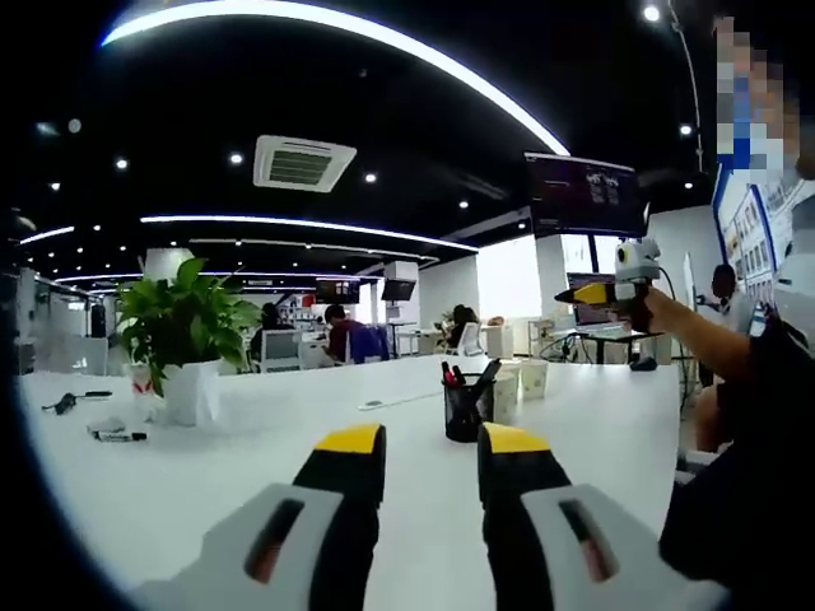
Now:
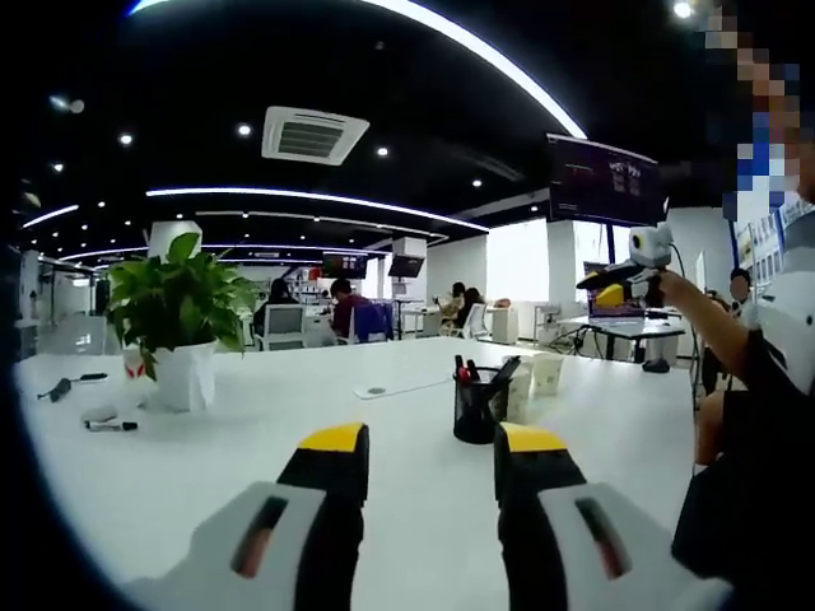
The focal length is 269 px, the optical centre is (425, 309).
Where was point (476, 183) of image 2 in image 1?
[463, 205]
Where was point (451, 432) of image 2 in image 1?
[443, 435]
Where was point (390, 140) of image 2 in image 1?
[377, 166]
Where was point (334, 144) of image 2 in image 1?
[323, 171]
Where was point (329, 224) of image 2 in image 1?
[321, 251]
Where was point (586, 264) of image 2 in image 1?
[569, 274]
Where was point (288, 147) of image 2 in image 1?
[278, 175]
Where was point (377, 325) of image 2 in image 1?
[373, 348]
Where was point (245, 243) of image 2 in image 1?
[239, 271]
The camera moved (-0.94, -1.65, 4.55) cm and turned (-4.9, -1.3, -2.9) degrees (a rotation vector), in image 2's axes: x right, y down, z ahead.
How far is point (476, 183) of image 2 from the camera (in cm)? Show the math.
Match in image 1: (463, 205)
Lens distortion: too large to triangulate
Depth by eye ≈ 396.7 cm
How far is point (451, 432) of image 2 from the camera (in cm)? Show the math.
Match in image 1: (443, 435)
Lens distortion: too large to triangulate
Depth by eye ≈ 39.2 cm
